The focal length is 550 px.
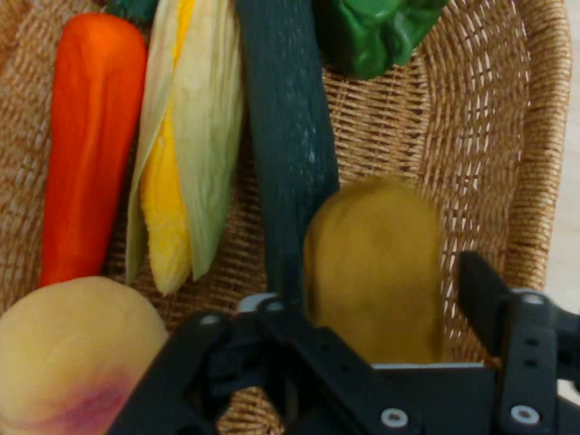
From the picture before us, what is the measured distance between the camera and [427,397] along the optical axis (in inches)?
4.29

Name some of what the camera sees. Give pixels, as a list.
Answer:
- orange carrot (90, 136)
- yellow-brown potato (375, 267)
- dark green cucumber (285, 127)
- green pepper (375, 32)
